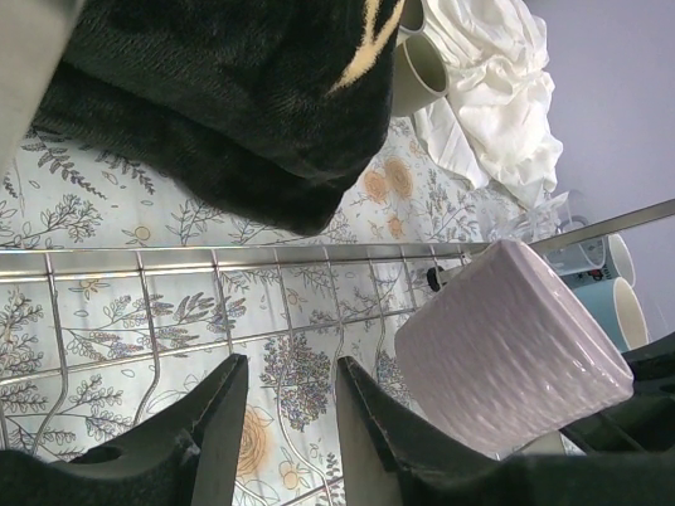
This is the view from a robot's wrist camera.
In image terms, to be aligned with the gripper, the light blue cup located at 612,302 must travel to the left.
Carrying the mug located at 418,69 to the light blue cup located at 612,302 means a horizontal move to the right in the frame.
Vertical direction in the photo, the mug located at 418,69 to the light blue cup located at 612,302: down.
